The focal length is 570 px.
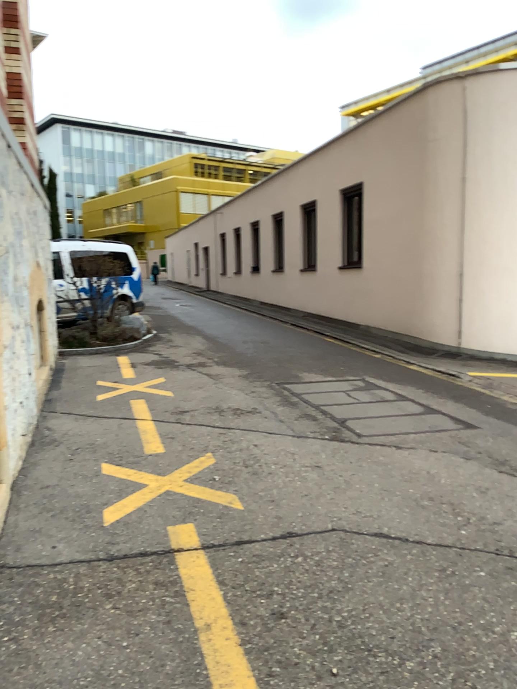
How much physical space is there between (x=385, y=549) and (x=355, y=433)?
2.01 metres

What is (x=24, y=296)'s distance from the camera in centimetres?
424

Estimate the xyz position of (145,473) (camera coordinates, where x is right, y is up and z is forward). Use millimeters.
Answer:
(-752, -919, 3816)

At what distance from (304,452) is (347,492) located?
78cm

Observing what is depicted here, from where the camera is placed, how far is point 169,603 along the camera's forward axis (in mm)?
2418

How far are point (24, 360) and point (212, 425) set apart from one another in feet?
5.44

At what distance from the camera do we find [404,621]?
2314mm

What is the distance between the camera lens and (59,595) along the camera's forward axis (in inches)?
96.6

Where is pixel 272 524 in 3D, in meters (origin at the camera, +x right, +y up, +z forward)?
(0.08, -1.04, 3.16)

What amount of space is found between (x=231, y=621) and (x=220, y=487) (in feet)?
4.50

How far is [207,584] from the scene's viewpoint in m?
2.56

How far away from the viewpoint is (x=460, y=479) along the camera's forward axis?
387 cm

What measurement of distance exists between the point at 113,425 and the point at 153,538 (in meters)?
2.06

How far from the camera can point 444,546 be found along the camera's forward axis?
2934 mm

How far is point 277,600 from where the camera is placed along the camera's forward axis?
2453 millimetres

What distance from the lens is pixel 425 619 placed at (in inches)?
91.8

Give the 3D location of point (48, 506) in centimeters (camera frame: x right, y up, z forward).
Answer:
(-121, -98, 329)
